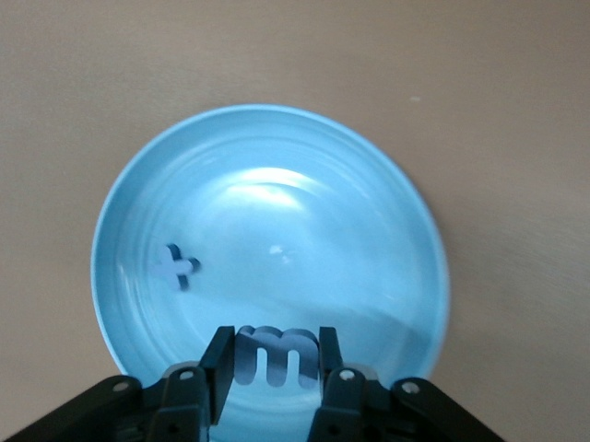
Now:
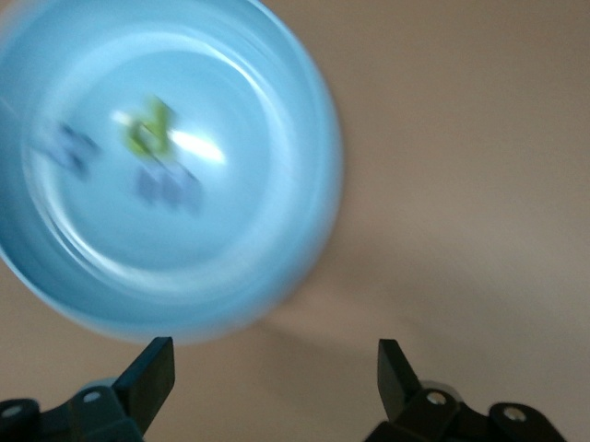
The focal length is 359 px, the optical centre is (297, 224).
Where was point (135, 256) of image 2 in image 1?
hidden
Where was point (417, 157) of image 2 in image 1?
[520, 277]
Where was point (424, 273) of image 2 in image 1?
[523, 394]
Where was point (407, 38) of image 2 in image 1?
[514, 151]
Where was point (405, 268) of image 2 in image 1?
[502, 387]
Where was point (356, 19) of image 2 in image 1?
[457, 132]
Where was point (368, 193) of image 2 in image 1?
[464, 312]
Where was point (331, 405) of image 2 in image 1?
out of view
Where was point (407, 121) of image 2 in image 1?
[511, 239]
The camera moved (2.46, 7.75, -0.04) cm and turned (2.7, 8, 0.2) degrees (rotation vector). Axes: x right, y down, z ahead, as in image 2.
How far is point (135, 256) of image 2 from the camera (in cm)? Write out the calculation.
In image 1: hidden, so can't triangulate
Depth ~ 21.0 cm
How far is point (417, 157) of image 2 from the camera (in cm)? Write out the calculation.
In image 1: (520, 277)
Lens distortion: small
With the camera's turn undone = (520, 277) rotated by (-2.7, -8, -0.2) degrees = (457, 289)
Disparity in y = 289 - 157 = 132 px
Pixels from centre = 289 - 224 = 65 px
Depth = (focal length * move down - pixels from centre * move ahead) / disparity = (359 * 7.75 - 65 * (-0.04)) / 132 = (2782.25 - (-2.6)) / 132 = 2784.85 / 132 = 21.1 cm
